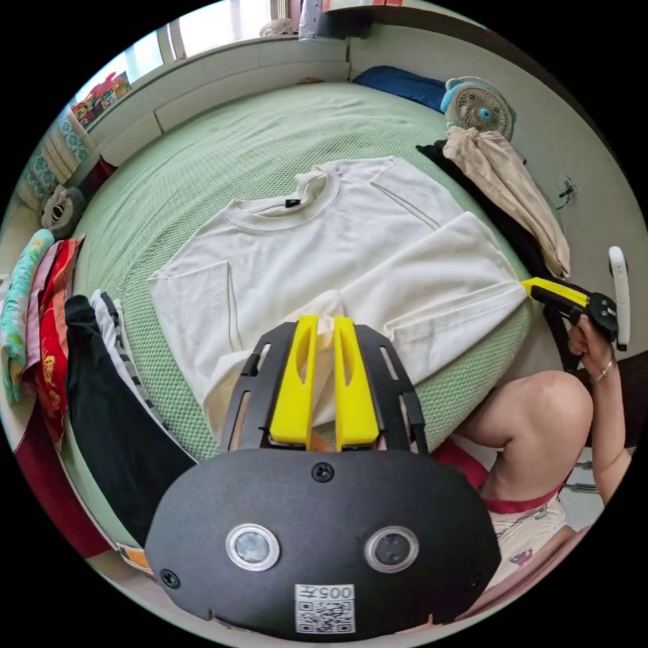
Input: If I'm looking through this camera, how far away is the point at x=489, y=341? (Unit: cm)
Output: about 20.8 cm
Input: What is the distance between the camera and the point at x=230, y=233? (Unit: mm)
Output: about 231 mm
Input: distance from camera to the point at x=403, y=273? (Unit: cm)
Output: about 22.4 cm
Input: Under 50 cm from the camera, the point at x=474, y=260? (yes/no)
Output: yes
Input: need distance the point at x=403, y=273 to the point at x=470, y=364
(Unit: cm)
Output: about 14.8 cm
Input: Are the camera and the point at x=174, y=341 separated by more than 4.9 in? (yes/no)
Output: yes
